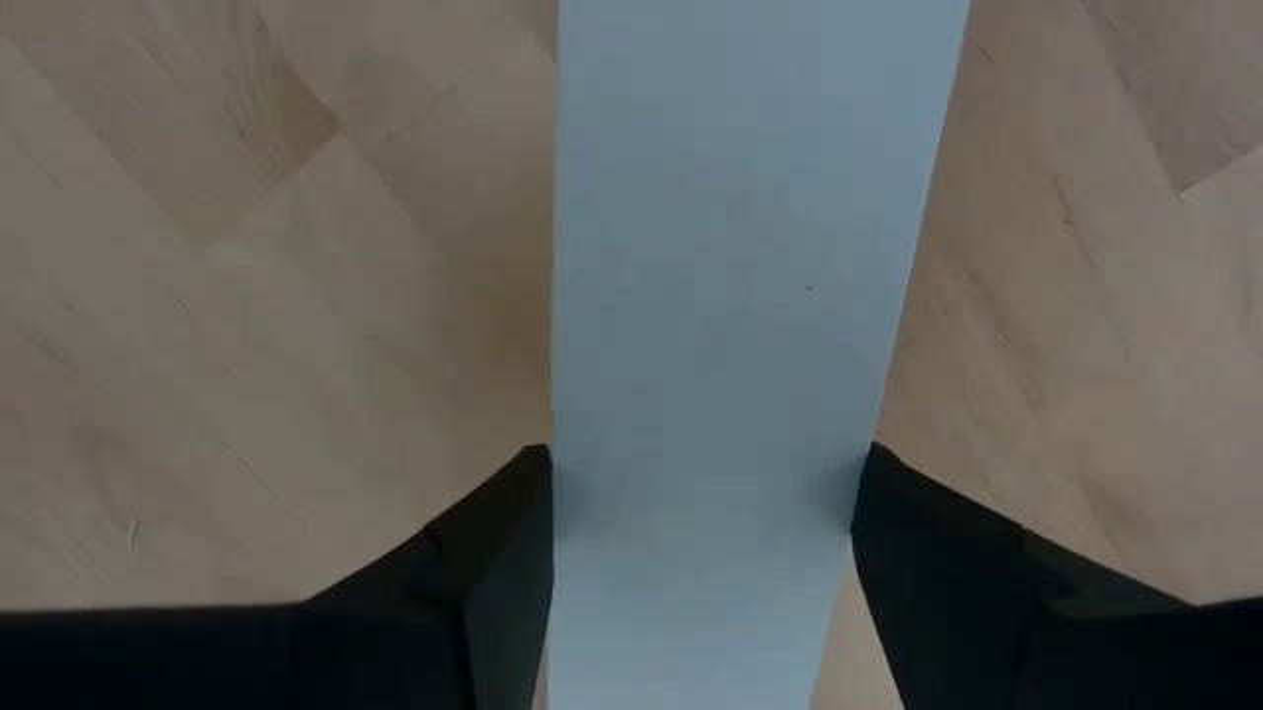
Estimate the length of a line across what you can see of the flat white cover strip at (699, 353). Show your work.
Actual size ≈ 4.8 cm
Edge pixels: (553, 350), (891, 357)
Apparent size = √((891 - 553)² + (357 - 350)²) = 338 px
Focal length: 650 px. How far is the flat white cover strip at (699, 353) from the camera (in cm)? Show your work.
Distance from the camera = focal length × actual size / apparent size = 650 × 4.8 / 338 = 9.2 cm
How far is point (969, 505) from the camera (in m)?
0.079
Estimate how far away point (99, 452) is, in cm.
16.3
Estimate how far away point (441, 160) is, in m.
0.138
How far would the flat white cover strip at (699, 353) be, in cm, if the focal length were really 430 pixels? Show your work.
Distance from the camera = focal length × actual size / apparent size = 430 × 4.8 / 338 = 6.1 cm
